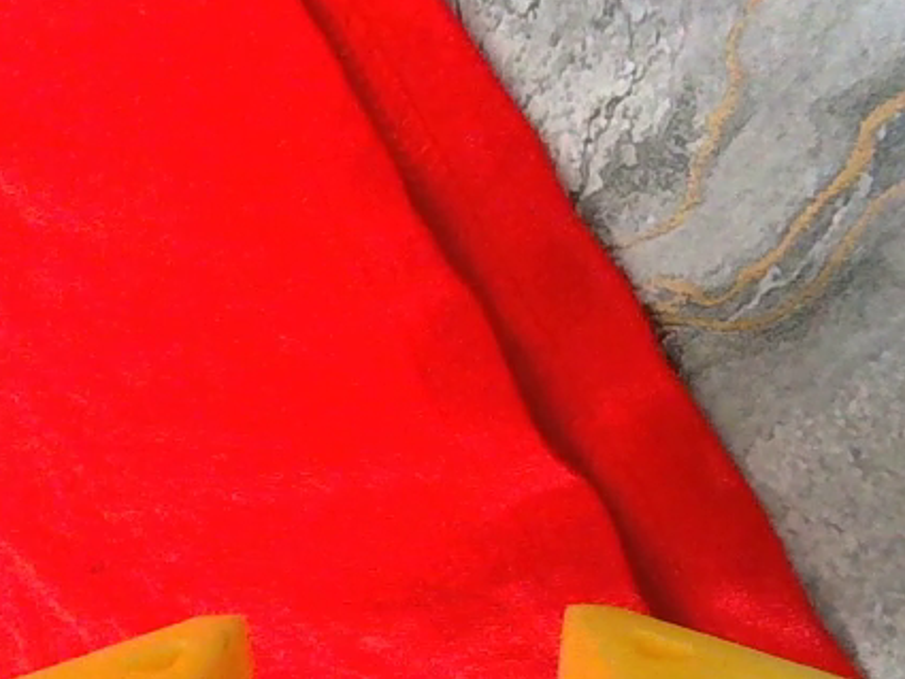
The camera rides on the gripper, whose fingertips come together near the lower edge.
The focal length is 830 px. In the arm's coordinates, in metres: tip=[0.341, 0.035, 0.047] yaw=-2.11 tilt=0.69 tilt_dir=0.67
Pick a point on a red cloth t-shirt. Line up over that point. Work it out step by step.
Red cloth t-shirt: at (139, 247)
Spot straight below the gripper: (539, 546)
Gap right in the picture ≈ -0.082 m
Gap up in the picture ≈ 0.038 m
Picture right, in the arm's axes = (cos(yaw), sin(yaw)) = (cos(-2.11), sin(-2.11)) = (-0.513, -0.858)
Picture up, in the arm's axes = (-sin(yaw), cos(yaw)) = (0.858, -0.513)
Move = gap right · picture right + gap up · picture up = -0.082 · (-0.513, -0.858) + 0.038 · (0.858, -0.513) = (0.075, 0.051) m
New position = tip + move = (0.341, 0.035) + (0.075, 0.051) = (0.416, 0.086) m
Length of the move = √(0.075² + 0.051²) = 0.091 m
Lined up before the move (within 0.02 m)? 0.091 ≥ 0.02, so no
